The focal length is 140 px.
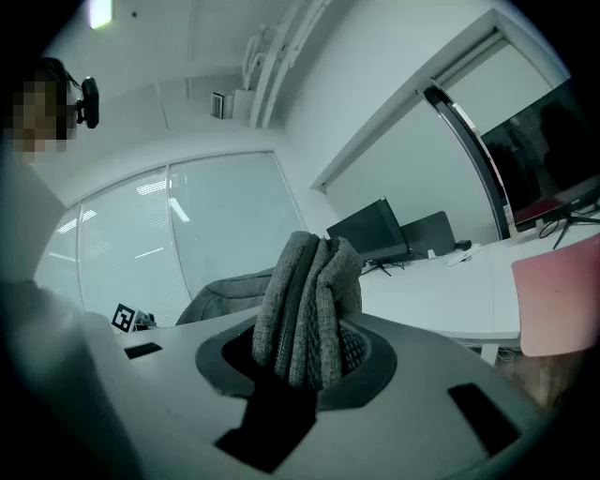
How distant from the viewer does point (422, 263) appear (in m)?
0.69

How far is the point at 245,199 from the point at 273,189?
0.31m

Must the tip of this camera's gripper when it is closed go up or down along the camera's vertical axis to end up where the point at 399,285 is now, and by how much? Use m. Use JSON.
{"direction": "down", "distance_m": 0.201}

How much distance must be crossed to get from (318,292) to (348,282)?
0.093 feet

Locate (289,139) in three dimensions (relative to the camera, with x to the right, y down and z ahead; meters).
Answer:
(-0.154, -1.324, 1.694)

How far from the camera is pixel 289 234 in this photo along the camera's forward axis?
135.3 cm

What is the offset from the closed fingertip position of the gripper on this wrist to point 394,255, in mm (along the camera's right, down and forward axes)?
(586, 63, 671)

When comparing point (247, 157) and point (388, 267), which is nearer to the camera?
point (388, 267)

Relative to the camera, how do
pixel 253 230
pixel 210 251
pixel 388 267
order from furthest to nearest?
pixel 253 230 > pixel 210 251 > pixel 388 267

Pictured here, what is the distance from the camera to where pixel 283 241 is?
131.4 centimetres

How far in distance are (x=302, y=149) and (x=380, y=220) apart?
4.209ft

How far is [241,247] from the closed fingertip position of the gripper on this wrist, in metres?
1.15

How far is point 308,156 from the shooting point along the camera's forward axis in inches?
57.58

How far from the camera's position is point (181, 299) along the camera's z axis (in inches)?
32.58

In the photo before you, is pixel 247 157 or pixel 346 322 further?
pixel 247 157

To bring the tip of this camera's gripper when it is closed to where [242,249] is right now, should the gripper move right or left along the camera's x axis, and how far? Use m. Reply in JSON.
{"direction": "left", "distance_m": 0.486}

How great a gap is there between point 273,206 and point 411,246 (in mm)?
1205

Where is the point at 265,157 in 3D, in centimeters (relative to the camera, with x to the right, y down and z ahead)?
(-40.5, -93.0, 149.6)

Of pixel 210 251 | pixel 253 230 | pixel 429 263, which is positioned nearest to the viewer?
pixel 429 263

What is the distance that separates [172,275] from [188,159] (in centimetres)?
112.6

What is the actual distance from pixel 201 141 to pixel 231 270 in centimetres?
148.1

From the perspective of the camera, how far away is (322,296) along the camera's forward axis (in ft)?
0.26

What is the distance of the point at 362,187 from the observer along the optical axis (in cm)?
119.4

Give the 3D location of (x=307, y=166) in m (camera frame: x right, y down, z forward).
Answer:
(0.085, -0.811, 1.529)

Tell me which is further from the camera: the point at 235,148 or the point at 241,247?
the point at 235,148

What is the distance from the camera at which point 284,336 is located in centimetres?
7.0

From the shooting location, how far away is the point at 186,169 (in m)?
1.09
